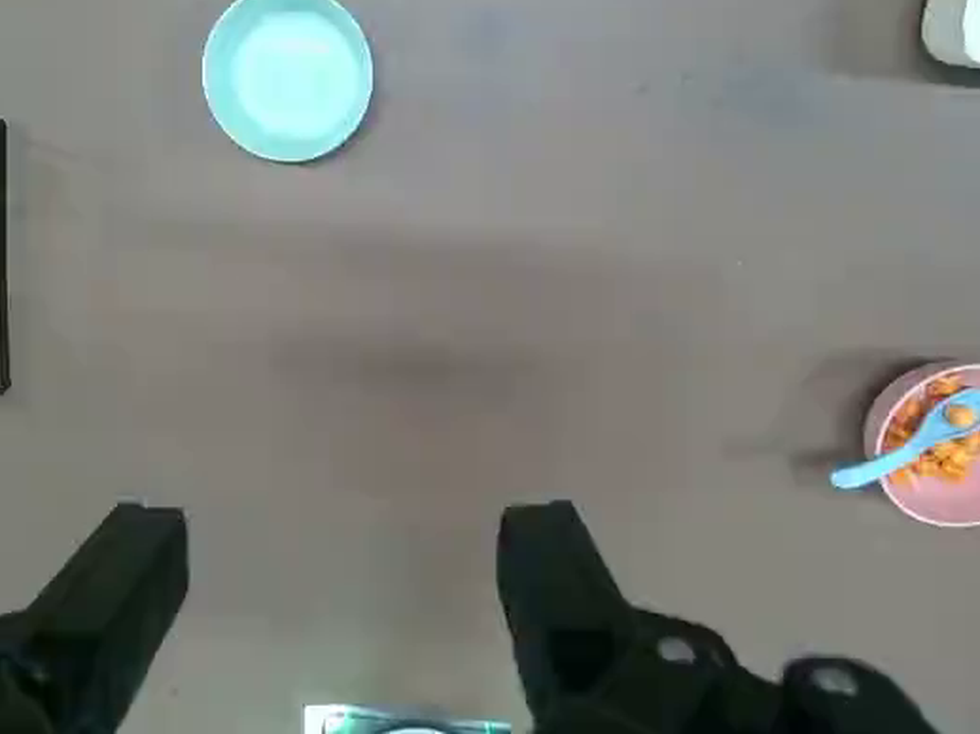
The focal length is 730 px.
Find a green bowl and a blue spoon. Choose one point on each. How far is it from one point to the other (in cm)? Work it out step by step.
Green bowl: at (286, 63), depth ≈ 54.5 cm
Blue spoon: at (939, 430), depth ≈ 57.2 cm
Offset in the image plane ≈ 58.1 cm
Depth offset = 57.2 − 54.5 = 2.7 cm
Distance = √(offset in the image plane² + depth offset²) = √(58.1² + 2.7²) = 58.2 cm
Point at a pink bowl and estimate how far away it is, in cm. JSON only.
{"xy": [960, 506], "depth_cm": 58.1}
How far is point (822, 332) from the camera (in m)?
0.59
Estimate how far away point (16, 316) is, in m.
0.60
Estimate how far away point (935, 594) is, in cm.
65.3
